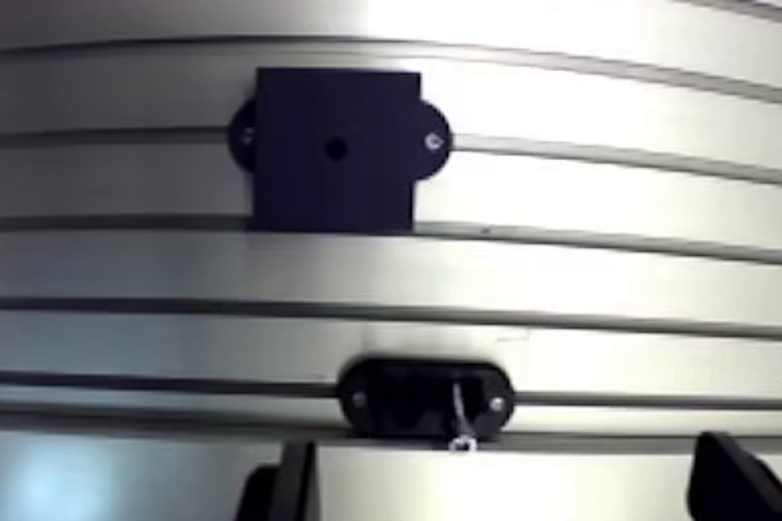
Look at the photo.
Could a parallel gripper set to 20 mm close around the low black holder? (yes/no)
no
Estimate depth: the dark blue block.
roughly 344 mm
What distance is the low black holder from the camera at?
roughly 450 mm
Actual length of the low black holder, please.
roughly 106 mm
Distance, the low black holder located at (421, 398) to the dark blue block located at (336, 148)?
roughly 165 mm
